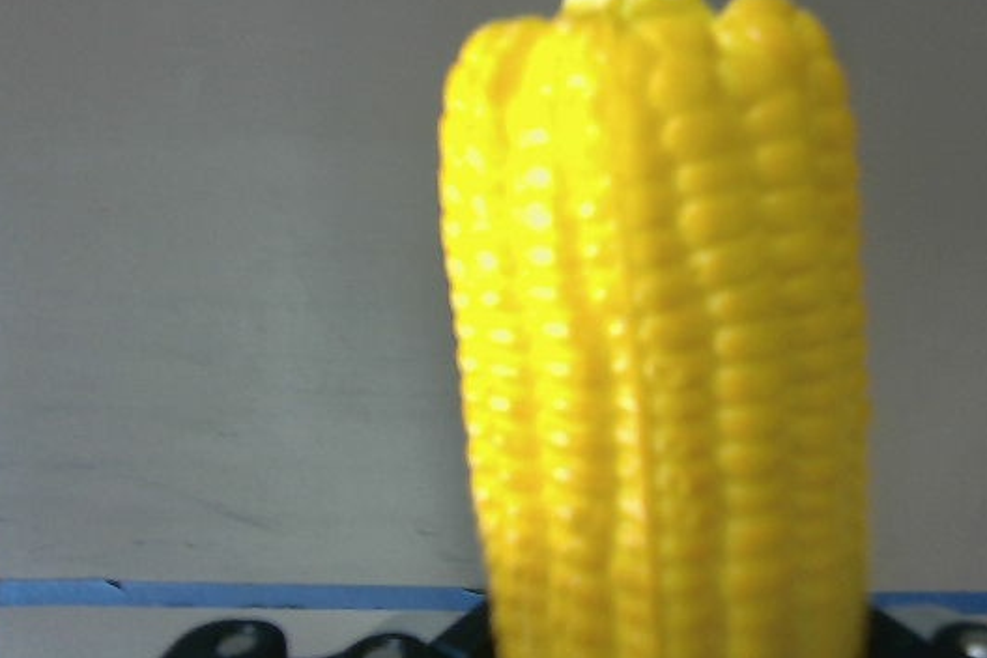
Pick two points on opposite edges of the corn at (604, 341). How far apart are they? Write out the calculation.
Real size ≈ 5.0 cm
Edge pixels: (459, 347), (863, 332)
Size in the image = √((863 − 459)² + (347 − 332)²) = 404 px
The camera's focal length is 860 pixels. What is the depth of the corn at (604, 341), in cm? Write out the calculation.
Depth = focal length × real size ÷ size in the image = 860 × 5.0 ÷ 404 = 10.6 cm
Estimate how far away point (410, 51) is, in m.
0.272
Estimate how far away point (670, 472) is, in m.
0.098
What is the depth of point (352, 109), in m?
0.274
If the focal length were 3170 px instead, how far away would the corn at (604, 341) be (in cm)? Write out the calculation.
Depth = focal length × real size ÷ size in the image = 3170 × 5.0 ÷ 404 = 39.2 cm
